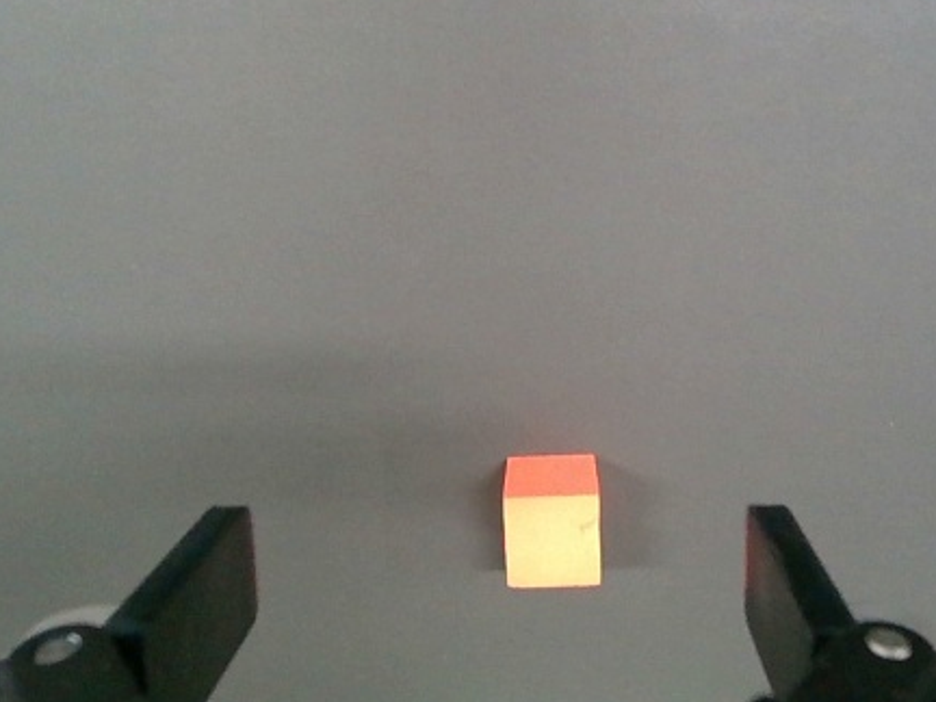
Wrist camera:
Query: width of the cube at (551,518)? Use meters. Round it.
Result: 0.06 metres
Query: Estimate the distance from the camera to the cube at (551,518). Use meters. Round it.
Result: 0.53 metres
